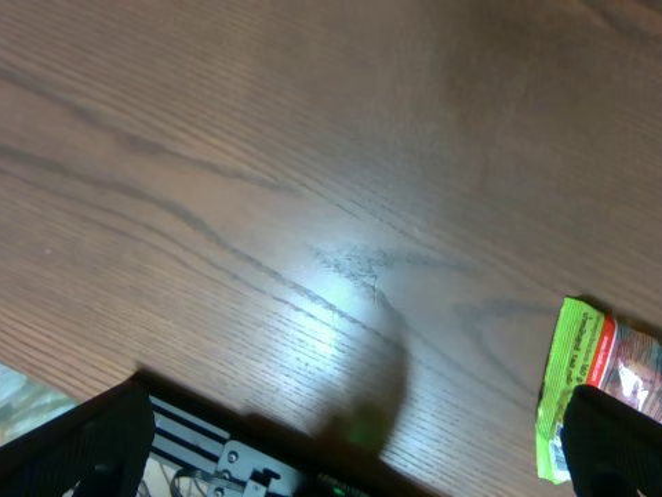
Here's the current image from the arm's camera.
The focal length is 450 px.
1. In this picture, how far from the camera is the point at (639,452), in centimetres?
Estimated at 6.8 centimetres.
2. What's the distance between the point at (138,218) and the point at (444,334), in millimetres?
Around 265 millimetres, point to point.
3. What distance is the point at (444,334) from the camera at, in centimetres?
I'd say 34.1 centimetres.
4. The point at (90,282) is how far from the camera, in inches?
About 15.8 inches from the camera.
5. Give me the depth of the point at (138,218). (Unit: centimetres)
The depth is 37.8 centimetres.
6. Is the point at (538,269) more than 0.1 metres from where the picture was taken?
yes
